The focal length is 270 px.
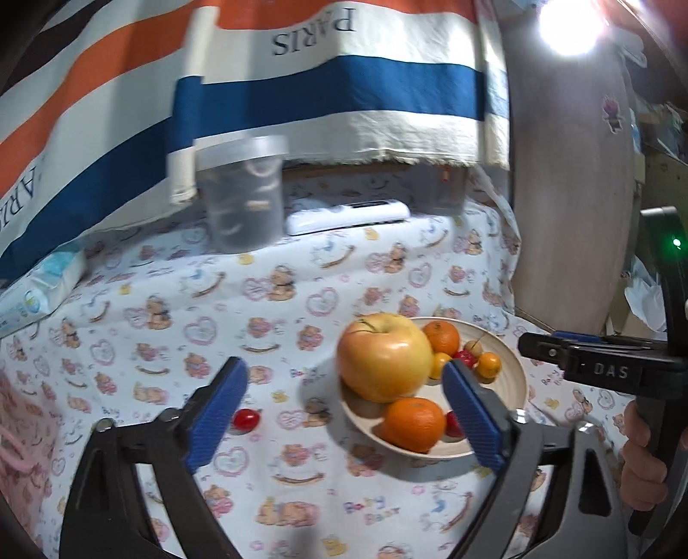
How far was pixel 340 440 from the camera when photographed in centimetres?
20.7

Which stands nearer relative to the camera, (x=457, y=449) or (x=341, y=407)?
(x=457, y=449)

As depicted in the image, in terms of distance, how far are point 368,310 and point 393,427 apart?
155mm

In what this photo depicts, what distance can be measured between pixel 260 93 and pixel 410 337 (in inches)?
12.50

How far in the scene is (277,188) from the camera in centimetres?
24.3

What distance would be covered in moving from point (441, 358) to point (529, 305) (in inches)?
9.25

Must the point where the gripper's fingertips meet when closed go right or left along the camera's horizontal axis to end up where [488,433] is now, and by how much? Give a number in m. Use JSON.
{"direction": "right", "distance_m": 0.046}

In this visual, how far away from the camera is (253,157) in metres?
0.197

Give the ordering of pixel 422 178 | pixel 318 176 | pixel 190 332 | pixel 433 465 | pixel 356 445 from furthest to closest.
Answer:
pixel 318 176 > pixel 422 178 > pixel 190 332 > pixel 356 445 > pixel 433 465

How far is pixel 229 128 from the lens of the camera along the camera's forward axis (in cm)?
25.0

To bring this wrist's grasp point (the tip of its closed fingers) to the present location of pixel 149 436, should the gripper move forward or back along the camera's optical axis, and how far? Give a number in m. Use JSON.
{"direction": "back", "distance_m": 0.076}

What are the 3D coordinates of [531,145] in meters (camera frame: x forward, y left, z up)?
(0.271, -0.276, 0.207)

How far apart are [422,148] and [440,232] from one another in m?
0.115

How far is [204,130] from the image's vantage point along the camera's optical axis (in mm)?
226

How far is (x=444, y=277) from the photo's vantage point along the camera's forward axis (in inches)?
13.36

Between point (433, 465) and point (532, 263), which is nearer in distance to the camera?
point (433, 465)

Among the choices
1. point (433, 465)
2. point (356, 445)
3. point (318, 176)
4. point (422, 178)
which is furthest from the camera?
point (318, 176)

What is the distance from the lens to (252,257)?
23.9 centimetres

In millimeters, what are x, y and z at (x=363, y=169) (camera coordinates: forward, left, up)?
(413, -35, 197)

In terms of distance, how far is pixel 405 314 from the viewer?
333 millimetres

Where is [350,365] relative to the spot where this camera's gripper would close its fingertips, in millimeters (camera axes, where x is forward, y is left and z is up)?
(84, -7, -31)

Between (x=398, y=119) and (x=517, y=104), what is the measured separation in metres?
0.242

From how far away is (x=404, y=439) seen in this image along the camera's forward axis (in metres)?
0.168

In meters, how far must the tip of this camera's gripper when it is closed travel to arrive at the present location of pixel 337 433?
0.130

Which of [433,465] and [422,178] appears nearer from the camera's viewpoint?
[433,465]

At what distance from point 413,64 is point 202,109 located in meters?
0.230

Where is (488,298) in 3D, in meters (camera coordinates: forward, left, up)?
(0.342, -0.212, -0.017)
